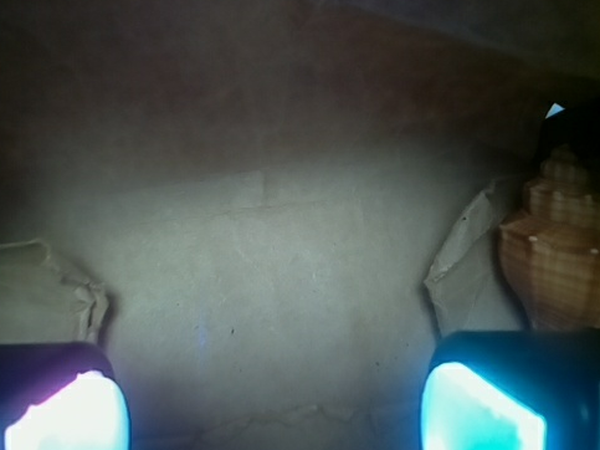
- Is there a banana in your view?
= No, there is no banana in view.
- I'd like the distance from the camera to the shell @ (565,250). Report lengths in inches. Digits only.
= 4.4
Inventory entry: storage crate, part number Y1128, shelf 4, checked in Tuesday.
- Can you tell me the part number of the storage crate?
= Y1128
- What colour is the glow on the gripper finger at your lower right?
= Bright cyan-blue
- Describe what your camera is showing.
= A brown spiral seashell sits at the right of a dim, pale papery surface with crumpled edges, with two brightly glowing gripper fingers at the bottom corners.
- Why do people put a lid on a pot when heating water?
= A lid keeps the heat in, so the water boils faster.
